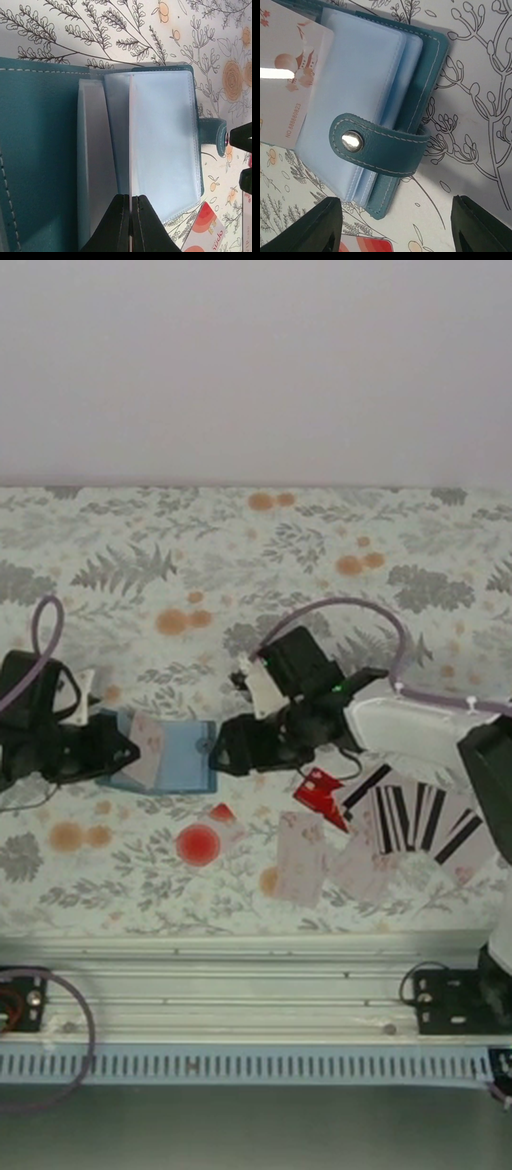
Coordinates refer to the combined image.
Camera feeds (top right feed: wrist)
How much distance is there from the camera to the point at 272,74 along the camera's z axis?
5.16 inches

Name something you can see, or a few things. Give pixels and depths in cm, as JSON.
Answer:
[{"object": "pale credit card", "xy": [271, 79], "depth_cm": 13.2}]

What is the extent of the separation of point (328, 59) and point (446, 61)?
0.066m

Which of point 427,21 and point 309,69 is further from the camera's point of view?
point 309,69

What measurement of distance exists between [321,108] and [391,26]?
6.2cm

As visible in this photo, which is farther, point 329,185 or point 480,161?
point 329,185

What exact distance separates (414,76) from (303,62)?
67 mm

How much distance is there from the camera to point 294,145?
0.155 m

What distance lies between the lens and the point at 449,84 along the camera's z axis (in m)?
0.103

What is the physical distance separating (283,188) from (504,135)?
0.173 m

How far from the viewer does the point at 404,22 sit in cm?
11.2

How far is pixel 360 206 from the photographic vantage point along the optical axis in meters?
0.129

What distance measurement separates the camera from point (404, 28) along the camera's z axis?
109mm

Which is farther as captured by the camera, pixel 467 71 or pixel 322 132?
pixel 322 132

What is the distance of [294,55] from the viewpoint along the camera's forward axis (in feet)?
0.418

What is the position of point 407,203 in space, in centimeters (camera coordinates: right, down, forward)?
(1.2, 4.2, 12.2)

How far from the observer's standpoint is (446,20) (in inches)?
3.95

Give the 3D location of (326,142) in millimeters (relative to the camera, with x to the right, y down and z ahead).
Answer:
(-36, 10, 136)
